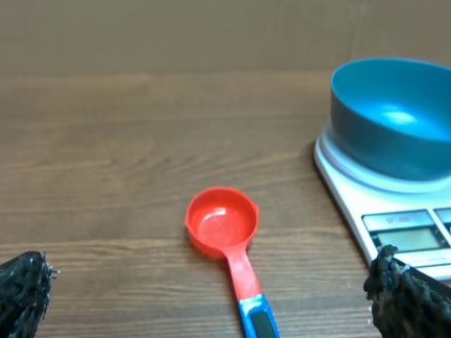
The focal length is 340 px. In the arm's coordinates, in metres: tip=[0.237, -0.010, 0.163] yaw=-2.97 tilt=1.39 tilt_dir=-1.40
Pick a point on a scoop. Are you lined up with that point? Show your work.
Scoop: at (221, 221)
Spot straight below the gripper: below the picture
Offset right in the picture ≈ 0.012 m
Offset up in the picture ≈ 0.166 m
Picture right, in the arm's axes = (cos(yaw), sin(yaw)) = (cos(-2.97), sin(-2.97)) = (-0.985, -0.171)
Picture up, in the arm's axes = (-sin(yaw), cos(yaw)) = (0.171, -0.985)
Move = offset right · picture right + offset up · picture up = 0.012 · (-0.985, -0.171) + 0.166 · (0.171, -0.985) = (0.017, -0.166) m
New position = tip + move = (0.237, -0.010) + (0.017, -0.166) = (0.254, -0.176) m
Length of the move = √(0.017² + (-0.166)²) = 0.167 m
Lined up (within 0.02 m)? 0.167 ≥ 0.02, so no
